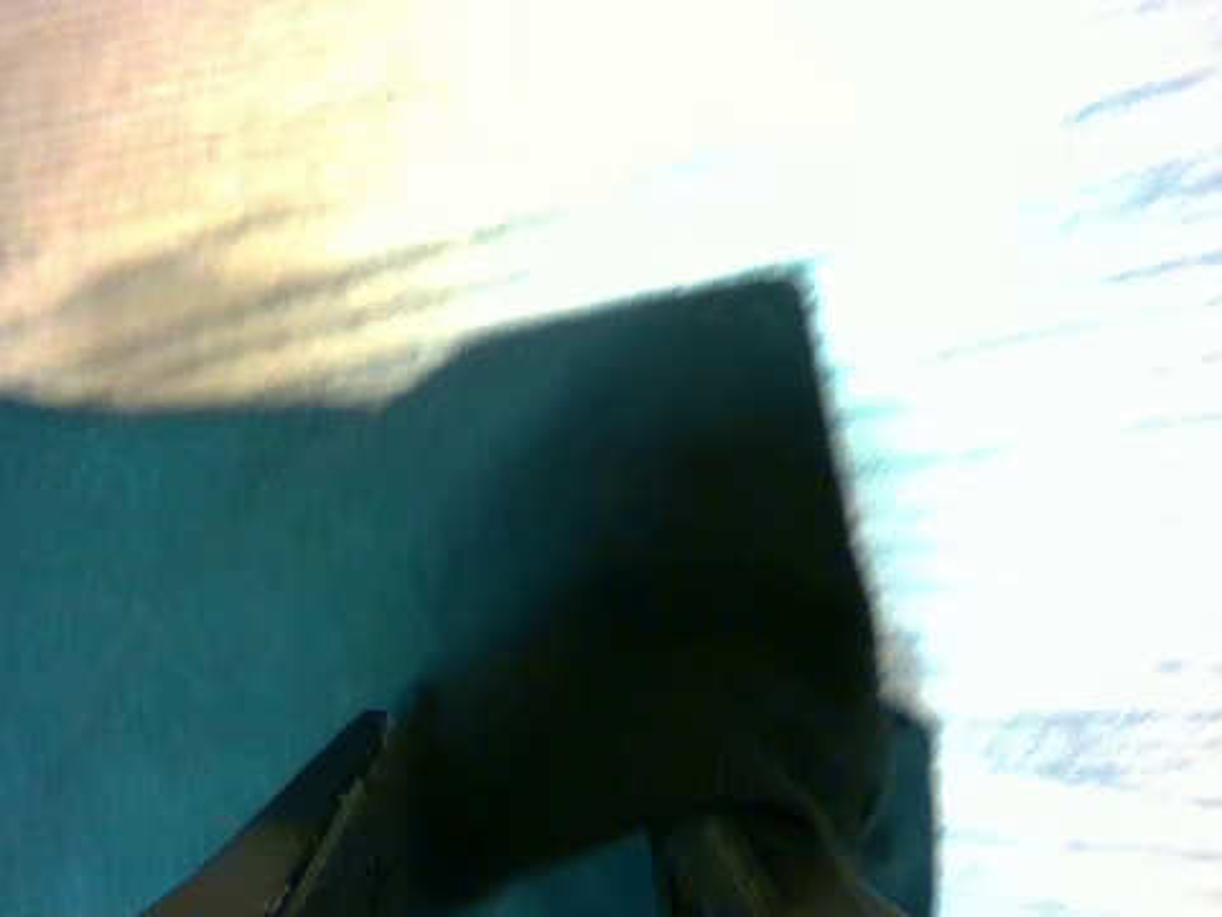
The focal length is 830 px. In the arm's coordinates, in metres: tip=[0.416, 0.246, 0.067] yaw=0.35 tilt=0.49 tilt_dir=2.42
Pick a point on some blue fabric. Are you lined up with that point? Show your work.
Blue fabric: pixel (215, 569)
Where the gripper would land: (602, 643)
Gap right in the picture ≈ -0.085 m
Gap up in the picture ≈ 0.010 m
Picture right, in the arm's axes = (cos(yaw), sin(yaw)) = (cos(0.35), sin(0.35)) = (0.939, 0.343)
Picture up, in the arm's axes = (-sin(yaw), cos(yaw)) = (-0.343, 0.939)
Move = gap right · picture right + gap up · picture up = -0.085 · (0.939, 0.343) + 0.010 · (-0.343, 0.939) = (-0.083, -0.020) m
New position = tip + move = (0.416, 0.246) + (-0.083, -0.020) = (0.333, 0.226) m
Length of the move = √((-0.083)² + (-0.020)²) = 0.085 m
Lined up (within 0.02 m)? 0.085 ≥ 0.02, so no
